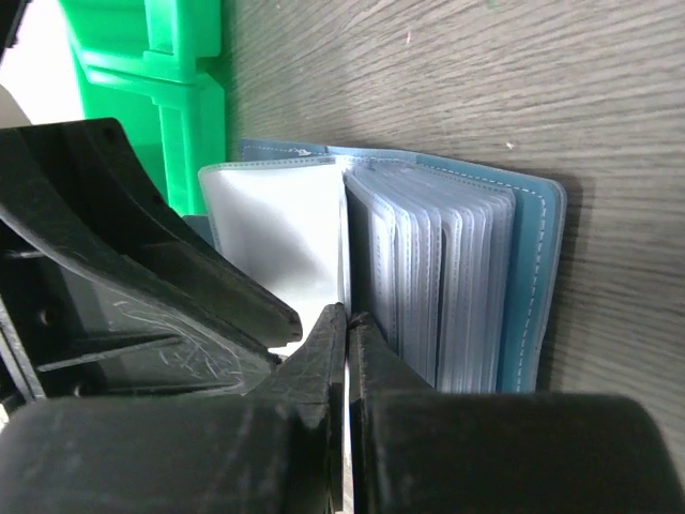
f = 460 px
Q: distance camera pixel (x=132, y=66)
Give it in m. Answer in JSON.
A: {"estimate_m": 0.27}
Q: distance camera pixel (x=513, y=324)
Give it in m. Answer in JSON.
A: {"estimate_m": 0.12}
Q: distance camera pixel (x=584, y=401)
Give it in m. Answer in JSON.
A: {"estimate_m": 0.03}
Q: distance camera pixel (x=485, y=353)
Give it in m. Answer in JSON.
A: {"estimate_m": 0.13}
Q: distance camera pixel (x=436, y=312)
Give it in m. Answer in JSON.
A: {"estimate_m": 0.12}
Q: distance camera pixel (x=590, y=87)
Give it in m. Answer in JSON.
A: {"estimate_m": 0.10}
